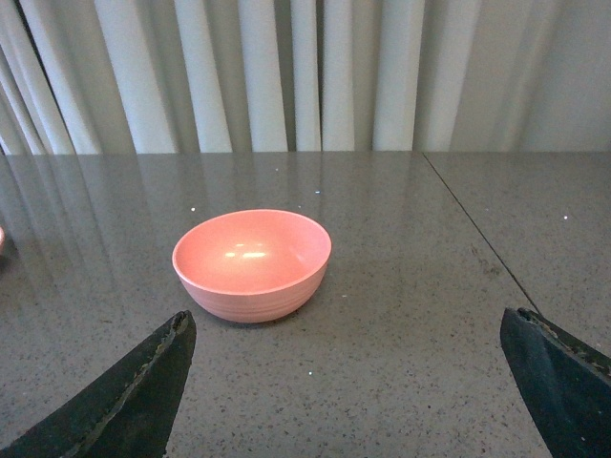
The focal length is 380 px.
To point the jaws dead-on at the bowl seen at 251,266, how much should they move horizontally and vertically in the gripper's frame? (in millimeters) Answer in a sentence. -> Aligning the claw with the bowl seen at 251,266 in the gripper frame takes 63 millimeters left and 149 millimeters down.
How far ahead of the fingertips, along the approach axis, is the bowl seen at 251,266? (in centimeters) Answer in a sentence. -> Moving straight along its axis, the tool tip reaches the level of the bowl seen at 251,266 after 23.6 centimeters.
